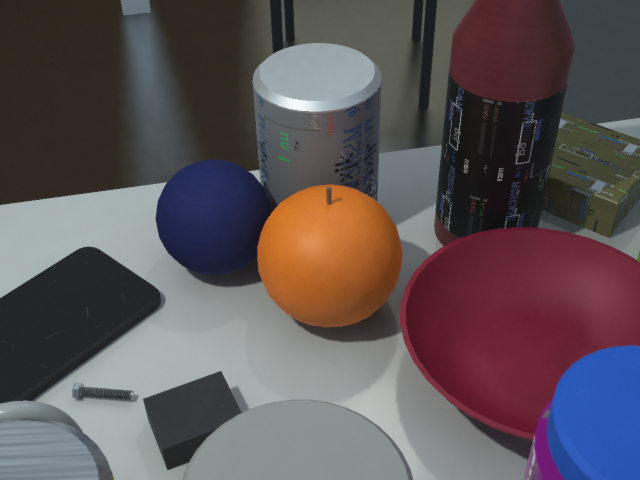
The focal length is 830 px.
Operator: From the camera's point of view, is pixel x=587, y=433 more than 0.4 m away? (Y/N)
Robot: N
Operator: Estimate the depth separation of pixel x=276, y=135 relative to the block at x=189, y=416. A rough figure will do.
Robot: 0.06 m
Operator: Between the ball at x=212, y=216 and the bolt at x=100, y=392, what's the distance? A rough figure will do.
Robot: 0.11 m
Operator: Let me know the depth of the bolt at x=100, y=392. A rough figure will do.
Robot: 0.43 m
